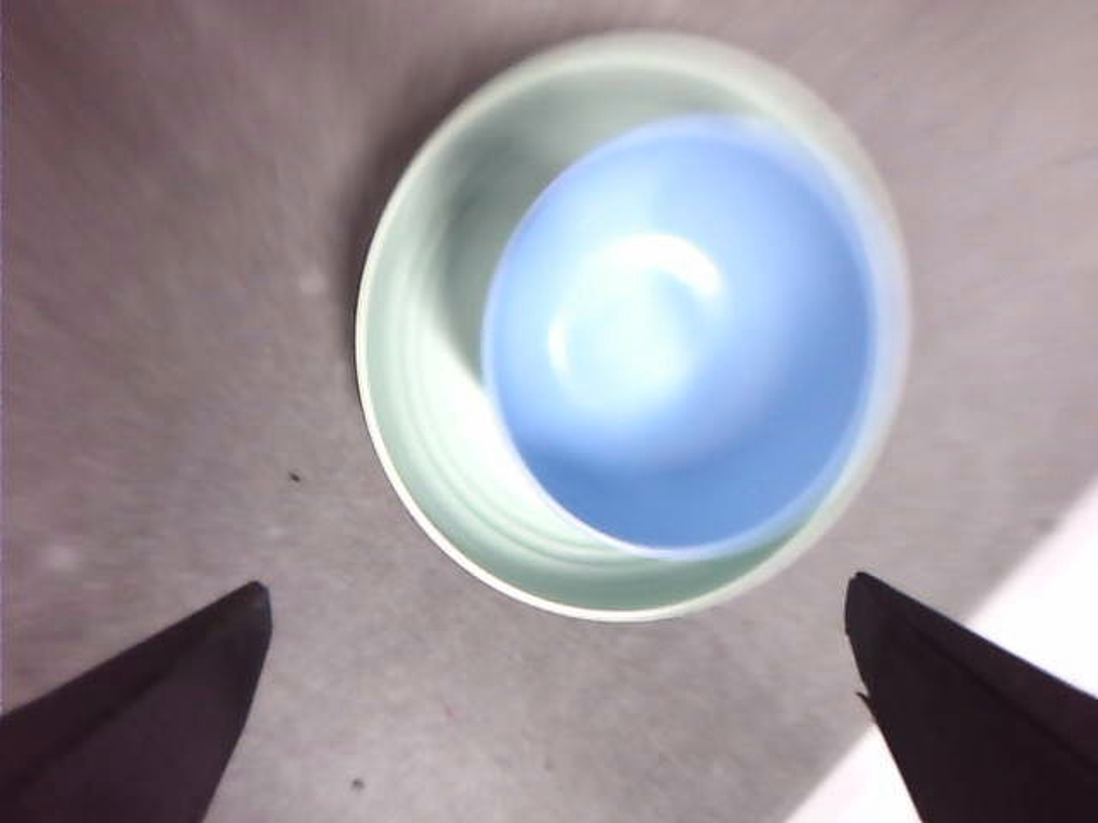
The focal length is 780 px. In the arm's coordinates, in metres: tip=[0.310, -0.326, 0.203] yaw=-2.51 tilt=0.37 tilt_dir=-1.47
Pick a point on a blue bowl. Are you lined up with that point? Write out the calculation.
Blue bowl: pixel (678, 335)
Going straight down, the gripper lands at: (479, 474)
Gap right in the image ≈ 0.079 m
Gap up in the image ≈ 0.052 m
Image right, in the arm's axes = (cos(yaw), sin(yaw)) = (cos(-2.51), sin(-2.51)) = (-0.807, -0.590)
Image up, in the arm's axes = (-sin(yaw), cos(yaw)) = (0.590, -0.807)
Move = gap right * image right + gap up * image up = 0.079 * (-0.807, -0.590) + 0.052 * (0.590, -0.807) = (-0.033, -0.089) m
Goal = tip + move = (0.310, -0.326) + (-0.033, -0.089) = (0.277, -0.415) m
Distance to move = sqrt((-0.033)^2 + (-0.089)^2) = 0.095 m
Lined up (within 0.02 m)? 0.095 >= 0.02, so no
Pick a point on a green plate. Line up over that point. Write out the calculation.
Green plate: pixel (419, 393)
Going straight down, the gripper lands at: (479, 474)
Gap right in the image ≈ -0.021 m
Gap up in the image ≈ 0.031 m
Image right, in the arm's axes = (cos(yaw), sin(yaw)) = (cos(-2.51), sin(-2.51)) = (-0.807, -0.590)
Image up, in the arm's axes = (-sin(yaw), cos(yaw)) = (0.590, -0.807)
Move = gap right * image right + gap up * image up = -0.021 * (-0.807, -0.590) + 0.031 * (0.590, -0.807) = (0.035, -0.013) m
Goal = tip + move = (0.310, -0.326) + (0.035, -0.013) = (0.345, -0.339) m
Distance to move = sqrt(0.035^2 + (-0.013)^2) = 0.037 m
Lined up to begin with (within 0.02 m)? 0.037 >= 0.02, so no
